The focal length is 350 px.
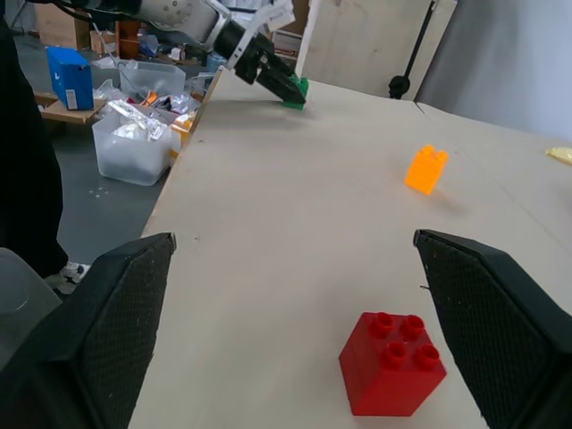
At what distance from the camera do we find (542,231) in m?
0.373

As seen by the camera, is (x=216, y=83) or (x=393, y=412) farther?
(x=216, y=83)

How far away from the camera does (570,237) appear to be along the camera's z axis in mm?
374

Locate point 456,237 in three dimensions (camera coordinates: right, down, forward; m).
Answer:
(0.045, 0.007, 0.091)

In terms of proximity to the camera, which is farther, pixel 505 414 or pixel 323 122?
pixel 323 122

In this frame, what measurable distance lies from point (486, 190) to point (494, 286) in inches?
16.49

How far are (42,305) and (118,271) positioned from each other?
368 mm

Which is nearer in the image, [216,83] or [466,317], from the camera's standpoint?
[466,317]

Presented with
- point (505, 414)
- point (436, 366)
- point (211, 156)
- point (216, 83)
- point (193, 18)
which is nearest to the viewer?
point (505, 414)

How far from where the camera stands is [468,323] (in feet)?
0.252

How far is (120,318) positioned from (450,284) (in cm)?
7.4

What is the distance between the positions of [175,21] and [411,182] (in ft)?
1.100

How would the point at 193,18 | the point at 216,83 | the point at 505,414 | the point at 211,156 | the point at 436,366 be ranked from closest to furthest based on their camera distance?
the point at 505,414, the point at 436,366, the point at 211,156, the point at 193,18, the point at 216,83

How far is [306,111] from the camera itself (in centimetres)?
52.5

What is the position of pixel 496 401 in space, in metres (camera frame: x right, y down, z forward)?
(0.042, 0.037, 0.068)

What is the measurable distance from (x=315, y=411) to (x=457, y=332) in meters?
0.106

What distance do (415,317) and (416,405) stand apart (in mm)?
40

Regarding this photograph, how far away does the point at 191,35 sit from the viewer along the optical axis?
43.9 centimetres

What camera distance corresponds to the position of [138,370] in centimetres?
7.3

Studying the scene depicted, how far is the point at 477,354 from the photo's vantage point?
74 millimetres

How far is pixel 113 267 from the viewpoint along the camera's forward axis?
0.072 metres

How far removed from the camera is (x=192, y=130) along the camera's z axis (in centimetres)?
38.4

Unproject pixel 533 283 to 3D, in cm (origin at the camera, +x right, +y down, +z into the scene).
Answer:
(4.9, 1.4, 6.8)
